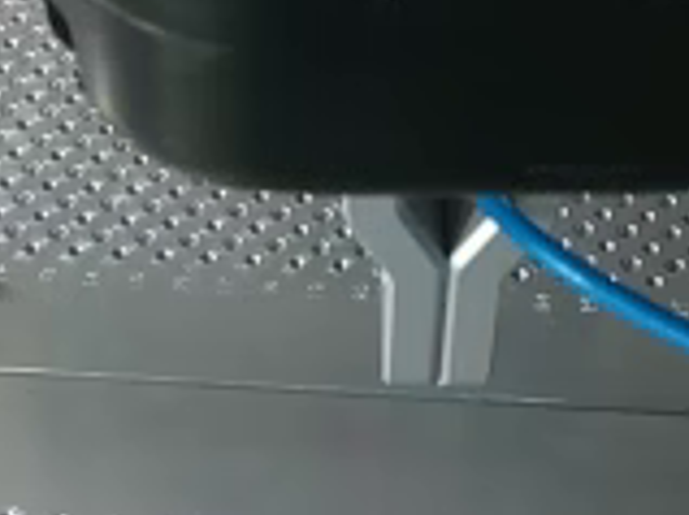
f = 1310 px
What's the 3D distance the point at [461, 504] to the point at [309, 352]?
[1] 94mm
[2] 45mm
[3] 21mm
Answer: 1
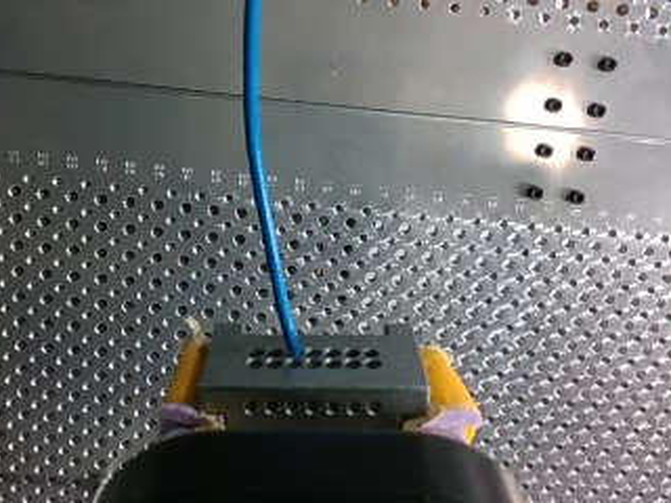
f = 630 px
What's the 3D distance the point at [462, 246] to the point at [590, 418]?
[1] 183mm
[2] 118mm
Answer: 1
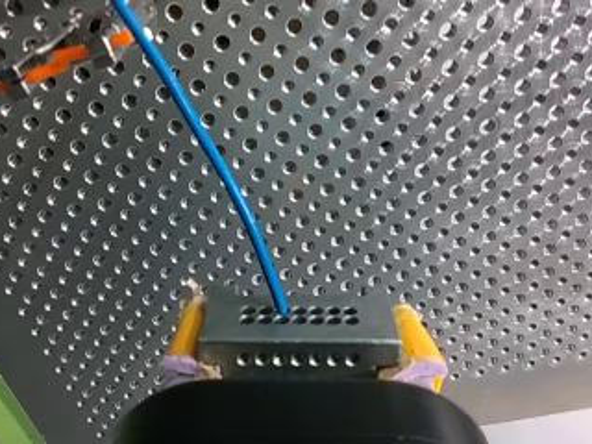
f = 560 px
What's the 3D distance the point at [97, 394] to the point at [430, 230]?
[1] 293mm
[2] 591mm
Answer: 1
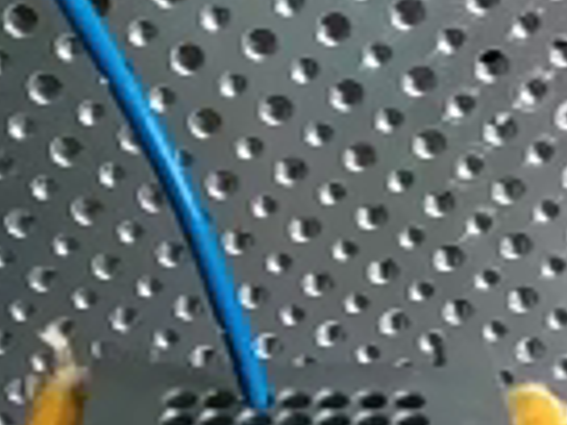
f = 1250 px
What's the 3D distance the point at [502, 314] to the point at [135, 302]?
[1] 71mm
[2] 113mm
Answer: 2
